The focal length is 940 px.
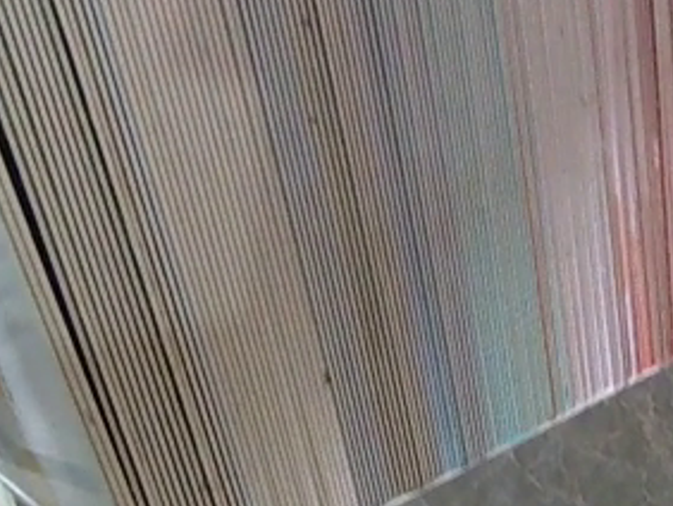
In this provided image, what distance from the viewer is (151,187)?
10.3cm

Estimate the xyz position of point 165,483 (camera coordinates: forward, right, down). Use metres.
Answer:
(0.116, -0.020, 0.027)

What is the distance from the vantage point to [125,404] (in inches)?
4.33

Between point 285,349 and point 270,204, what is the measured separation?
1.9 centimetres

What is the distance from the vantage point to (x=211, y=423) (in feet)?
0.382

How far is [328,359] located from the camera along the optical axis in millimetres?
122

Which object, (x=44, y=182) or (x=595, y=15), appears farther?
(x=595, y=15)

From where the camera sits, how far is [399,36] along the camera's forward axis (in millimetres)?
111

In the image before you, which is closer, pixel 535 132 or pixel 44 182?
pixel 44 182

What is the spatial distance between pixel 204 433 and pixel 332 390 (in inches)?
0.69

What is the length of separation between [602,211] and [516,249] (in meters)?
0.016

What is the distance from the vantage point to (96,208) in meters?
0.101

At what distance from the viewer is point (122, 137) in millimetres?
100

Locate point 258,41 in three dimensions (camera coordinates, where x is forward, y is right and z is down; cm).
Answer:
(10.3, -0.9, -2.4)

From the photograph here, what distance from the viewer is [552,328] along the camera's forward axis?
138 millimetres

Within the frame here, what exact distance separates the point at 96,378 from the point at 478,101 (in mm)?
57

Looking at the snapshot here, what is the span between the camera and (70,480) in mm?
120

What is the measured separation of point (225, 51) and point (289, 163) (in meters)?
0.016

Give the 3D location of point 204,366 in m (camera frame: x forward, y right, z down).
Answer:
(0.113, -0.015, 0.013)

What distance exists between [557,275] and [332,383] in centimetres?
3.7
